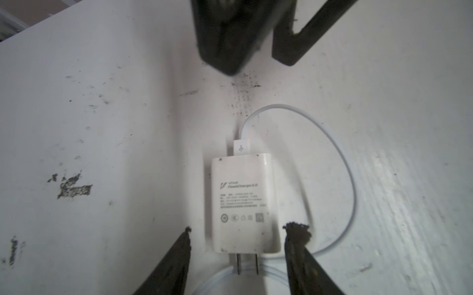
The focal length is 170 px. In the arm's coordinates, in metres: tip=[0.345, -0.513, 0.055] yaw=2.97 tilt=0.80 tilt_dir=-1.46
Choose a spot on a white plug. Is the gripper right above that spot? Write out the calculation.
White plug: at (241, 201)
Spot straight below the gripper: (239, 235)
Error right in the image: about 0.002 m
Error up in the image: about 0.019 m
Image right, in the arm's axes = (cos(yaw), sin(yaw)) = (cos(2.97), sin(2.97)) = (-0.985, 0.171)
Image up, in the arm's axes = (-sin(yaw), cos(yaw)) = (-0.171, -0.985)
Move = error right * image right + error up * image up = 0.002 * (-0.985, 0.171) + 0.019 * (-0.171, -0.985) = (-0.005, -0.018) m
Goal = tip + move = (0.345, -0.513) + (-0.005, -0.018) = (0.340, -0.531) m
Distance to move = sqrt((-0.005)^2 + (-0.018)^2) = 0.019 m
Lined up (within 0.02 m)? 0.019 < 0.02, so yes
